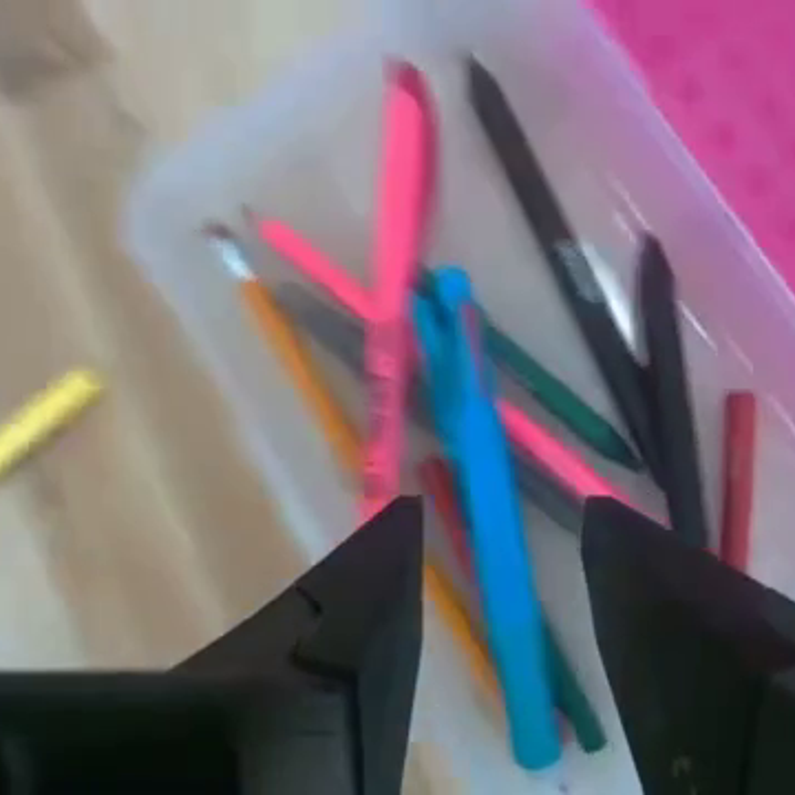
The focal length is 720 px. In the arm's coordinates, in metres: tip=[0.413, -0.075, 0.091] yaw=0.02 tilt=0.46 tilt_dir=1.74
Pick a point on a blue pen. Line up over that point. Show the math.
Blue pen: pixel (489, 486)
Where the gripper would land: (500, 503)
Gap right in the image ≈ -0.003 m
Gap up in the image ≈ 0.004 m
Image right, in the arm's axes = (cos(yaw), sin(yaw)) = (cos(0.02), sin(0.02)) = (1.000, 0.020)
Image up, in the arm's axes = (-sin(yaw), cos(yaw)) = (-0.020, 1.000)
Move = gap right · image right + gap up · image up = -0.003 · (1.000, 0.020) + 0.004 · (-0.020, 1.000) = (-0.003, 0.004) m
New position = tip + move = (0.413, -0.075) + (-0.003, 0.004) = (0.410, -0.071) m
Length of the move = √((-0.003)² + 0.004²) = 0.005 m
Lined up already (within 0.02 m)? 0.005 < 0.02, so yes
